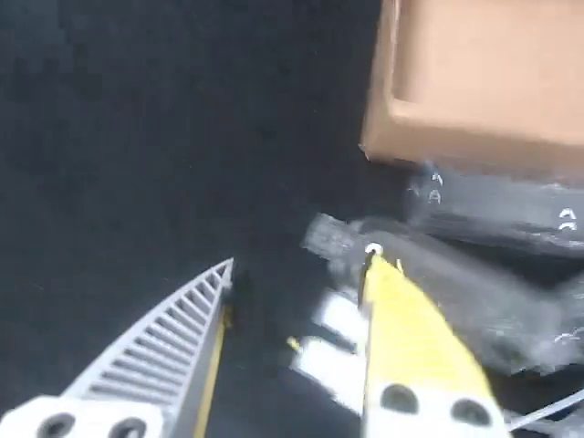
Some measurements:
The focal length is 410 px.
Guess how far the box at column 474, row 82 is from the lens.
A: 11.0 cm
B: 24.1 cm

B: 24.1 cm

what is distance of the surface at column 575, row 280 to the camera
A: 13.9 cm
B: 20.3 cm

B: 20.3 cm

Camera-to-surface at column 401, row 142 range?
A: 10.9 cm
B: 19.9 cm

B: 19.9 cm

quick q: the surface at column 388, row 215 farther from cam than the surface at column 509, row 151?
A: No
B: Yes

B: Yes

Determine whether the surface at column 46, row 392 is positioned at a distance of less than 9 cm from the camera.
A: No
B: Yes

A: No

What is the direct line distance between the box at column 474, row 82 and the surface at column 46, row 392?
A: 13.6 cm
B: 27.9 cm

B: 27.9 cm

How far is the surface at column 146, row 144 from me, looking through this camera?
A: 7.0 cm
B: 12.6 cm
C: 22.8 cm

C: 22.8 cm

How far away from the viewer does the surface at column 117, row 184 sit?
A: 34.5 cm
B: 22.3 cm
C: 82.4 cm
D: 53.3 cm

B: 22.3 cm

